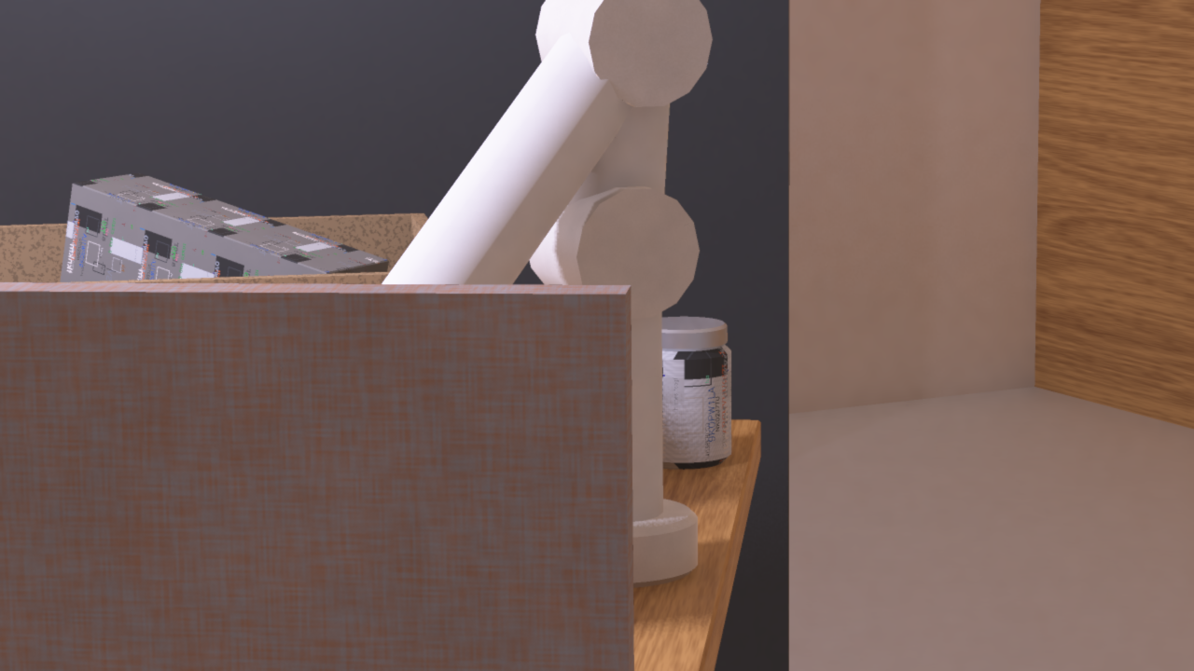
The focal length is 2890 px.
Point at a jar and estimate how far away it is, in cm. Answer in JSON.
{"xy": [696, 392], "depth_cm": 198.7}
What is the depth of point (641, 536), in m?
1.67
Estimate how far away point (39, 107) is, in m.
2.51
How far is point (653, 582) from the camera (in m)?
1.68
